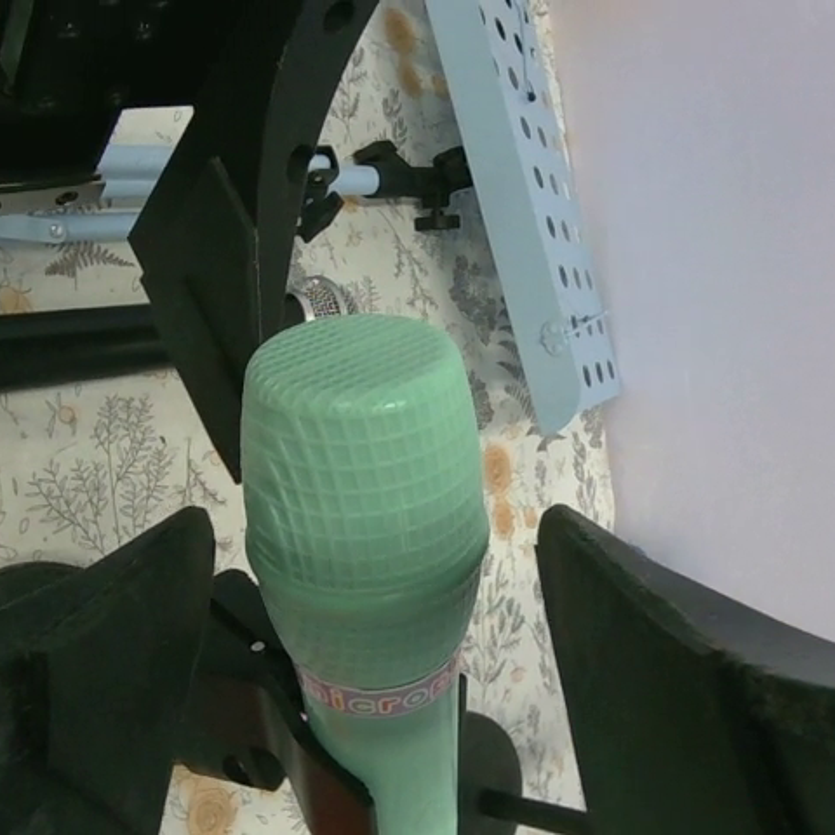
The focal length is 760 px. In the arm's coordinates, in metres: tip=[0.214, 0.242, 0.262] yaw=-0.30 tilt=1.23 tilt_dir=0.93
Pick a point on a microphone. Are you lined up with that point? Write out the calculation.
Microphone: pixel (362, 456)
Going straight down, the gripper lands at: (373, 518)
Error right in the image ≈ -0.028 m
Error up in the image ≈ 0.005 m
Image right, in the arm's axes = (cos(yaw), sin(yaw)) = (cos(-0.30), sin(-0.30)) = (0.955, -0.296)
Image up, in the arm's axes = (-sin(yaw), cos(yaw)) = (0.296, 0.955)
Move = error right × image right + error up × image up = -0.028 × (0.955, -0.296) + 0.005 × (0.296, 0.955) = (-0.025, 0.013) m
Target = tip + move = (0.214, 0.242) + (-0.025, 0.013) = (0.189, 0.255) m
Length of the move = √((-0.025)² + 0.013²) = 0.028 m
Lined up (within 0.02 m)? 0.028 ≥ 0.02, so no
